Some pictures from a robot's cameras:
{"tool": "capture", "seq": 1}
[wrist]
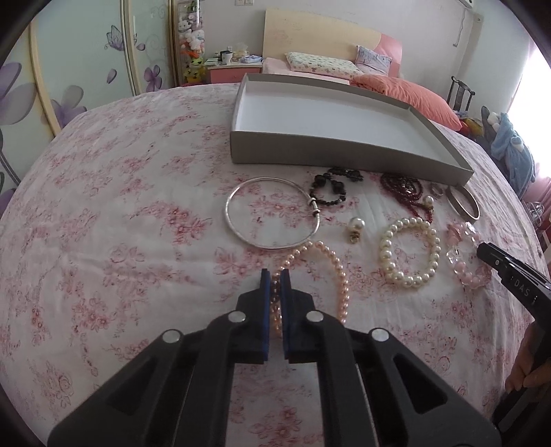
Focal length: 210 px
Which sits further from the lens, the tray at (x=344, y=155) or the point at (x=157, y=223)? tray at (x=344, y=155)
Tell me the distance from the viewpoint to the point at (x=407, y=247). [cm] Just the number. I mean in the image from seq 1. 15.2
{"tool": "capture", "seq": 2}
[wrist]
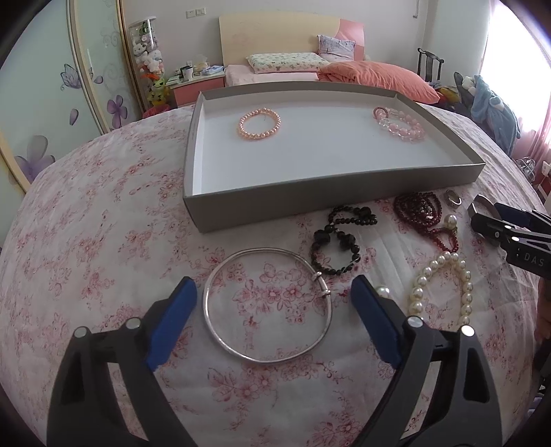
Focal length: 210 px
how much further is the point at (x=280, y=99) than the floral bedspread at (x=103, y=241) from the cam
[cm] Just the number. 12.4
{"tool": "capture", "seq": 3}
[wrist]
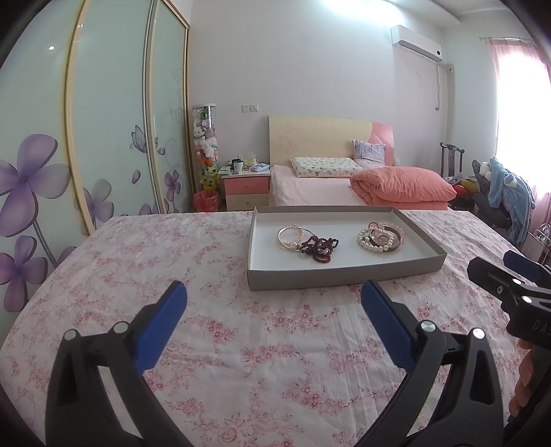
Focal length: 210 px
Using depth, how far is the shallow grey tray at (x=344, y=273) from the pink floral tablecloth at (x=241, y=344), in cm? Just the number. 15.5
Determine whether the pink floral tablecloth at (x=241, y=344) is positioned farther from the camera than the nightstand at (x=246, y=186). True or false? False.
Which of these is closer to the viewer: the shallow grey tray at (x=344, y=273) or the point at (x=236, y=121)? shallow grey tray at (x=344, y=273)
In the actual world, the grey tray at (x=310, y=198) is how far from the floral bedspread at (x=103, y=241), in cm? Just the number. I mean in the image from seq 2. 16.8
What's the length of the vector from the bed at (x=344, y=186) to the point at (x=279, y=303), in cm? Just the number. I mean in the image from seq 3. 157.1
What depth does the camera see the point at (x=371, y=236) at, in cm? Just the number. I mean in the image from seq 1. 15.4
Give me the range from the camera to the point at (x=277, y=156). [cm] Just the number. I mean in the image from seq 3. 215.8
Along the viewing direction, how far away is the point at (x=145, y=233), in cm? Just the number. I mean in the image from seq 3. 40.3
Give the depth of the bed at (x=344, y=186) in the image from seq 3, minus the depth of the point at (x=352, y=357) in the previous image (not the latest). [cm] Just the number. 156.6
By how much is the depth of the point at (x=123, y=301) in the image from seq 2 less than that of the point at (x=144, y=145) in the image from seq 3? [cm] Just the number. 111.1
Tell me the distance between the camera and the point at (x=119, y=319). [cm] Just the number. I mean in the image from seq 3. 20.0
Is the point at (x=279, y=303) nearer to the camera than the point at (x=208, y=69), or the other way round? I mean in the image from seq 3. point at (x=279, y=303)
